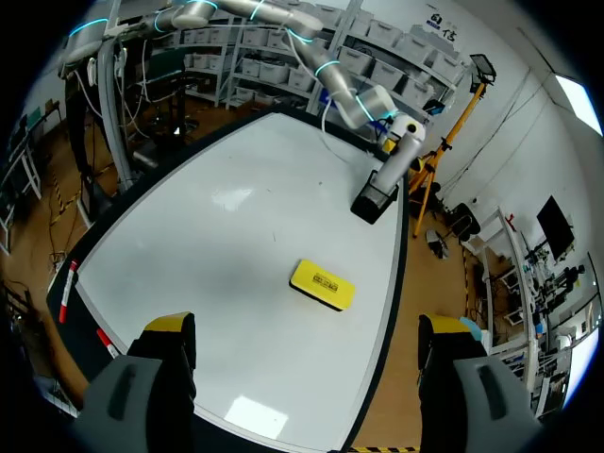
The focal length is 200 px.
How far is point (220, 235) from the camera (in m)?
0.35
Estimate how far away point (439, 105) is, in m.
1.27
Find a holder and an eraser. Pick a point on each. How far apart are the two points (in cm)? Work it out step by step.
Holder: at (375, 200), depth ≈ 44.3 cm
Eraser: at (323, 286), depth ≈ 32.0 cm
Difference across the image ≈ 21.0 cm
Depth difference = 44.3 - 32.0 = 12.3 cm
Total distance = √(difference across the image² + depth difference²) = √(21.0² + 12.3²) = 24.3 cm
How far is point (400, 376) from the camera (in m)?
0.95
